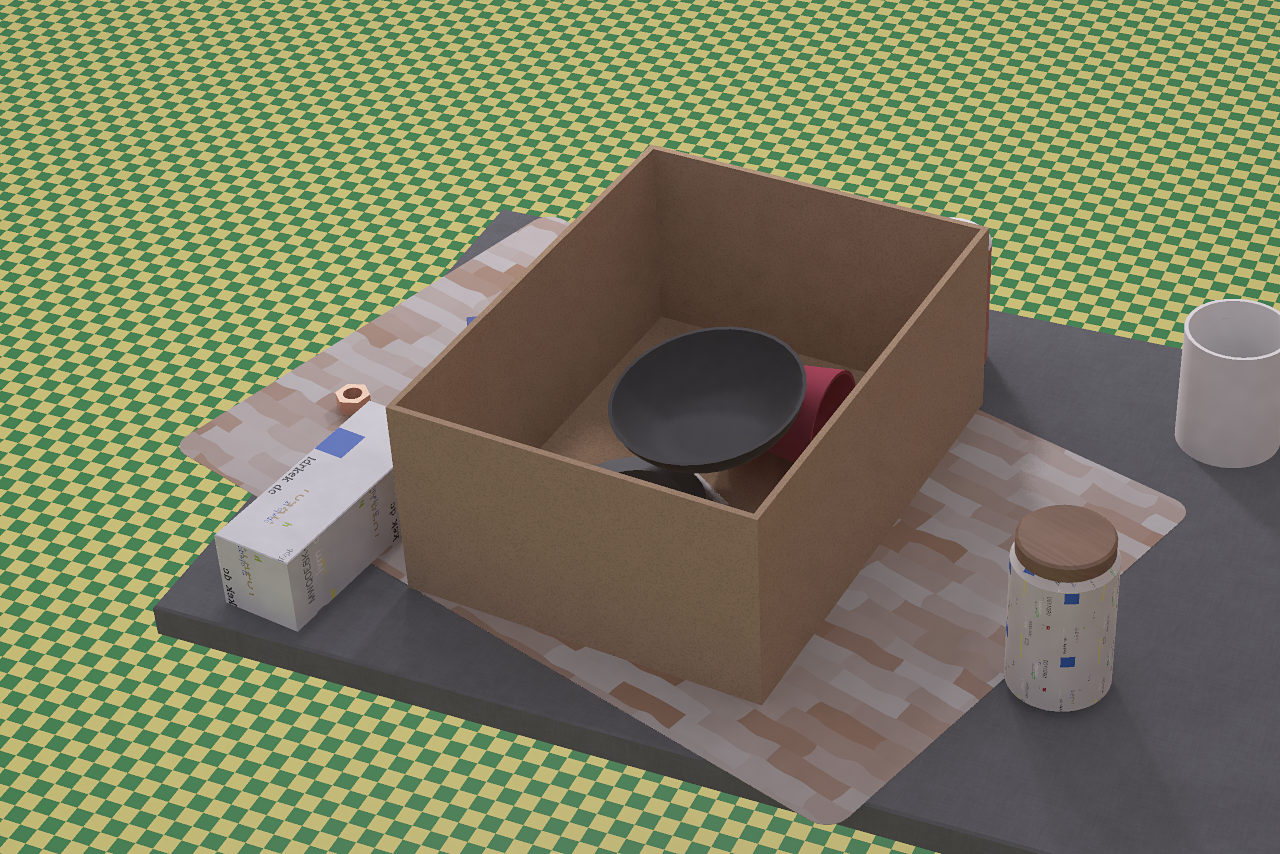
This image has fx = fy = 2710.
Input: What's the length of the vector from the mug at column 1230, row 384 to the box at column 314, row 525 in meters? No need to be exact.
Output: 0.7
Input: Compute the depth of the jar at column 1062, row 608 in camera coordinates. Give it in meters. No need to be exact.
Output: 1.8
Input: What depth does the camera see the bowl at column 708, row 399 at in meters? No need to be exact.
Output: 2.1
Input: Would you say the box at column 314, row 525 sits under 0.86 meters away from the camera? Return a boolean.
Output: false
